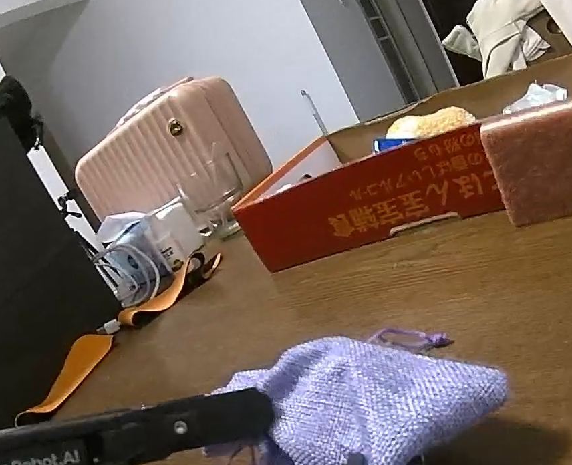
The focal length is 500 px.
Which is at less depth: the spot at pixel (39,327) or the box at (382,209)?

The nearer one is the box at (382,209).

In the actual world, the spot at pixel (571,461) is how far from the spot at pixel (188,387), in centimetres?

Roughly 27.5 cm.

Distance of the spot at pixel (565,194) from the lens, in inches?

About 11.1 in.

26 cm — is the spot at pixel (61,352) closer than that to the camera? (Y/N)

N

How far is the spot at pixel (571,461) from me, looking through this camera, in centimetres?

The camera is 13.4 cm from the spot at pixel (571,461).

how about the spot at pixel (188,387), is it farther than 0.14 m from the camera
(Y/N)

Y

